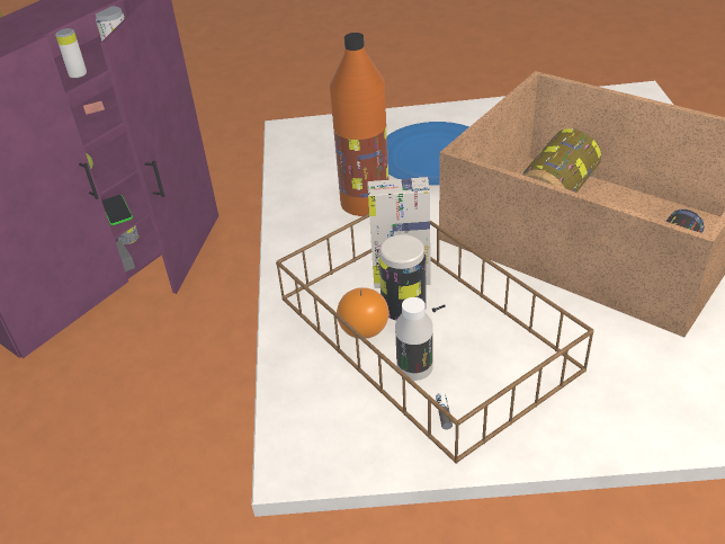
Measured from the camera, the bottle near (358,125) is 125 centimetres away.
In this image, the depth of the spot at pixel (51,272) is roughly 235 centimetres.
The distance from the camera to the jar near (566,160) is 129 centimetres.
